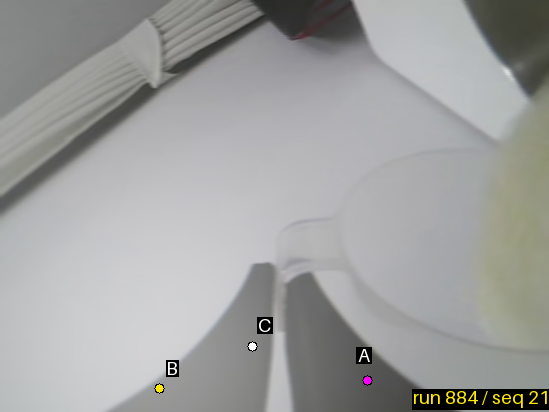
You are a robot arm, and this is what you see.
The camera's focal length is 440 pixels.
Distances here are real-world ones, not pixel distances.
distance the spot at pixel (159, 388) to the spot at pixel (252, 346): 1.9 cm
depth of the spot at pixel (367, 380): 6.8 cm
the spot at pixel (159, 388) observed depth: 6.6 cm
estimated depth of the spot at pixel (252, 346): 8.0 cm
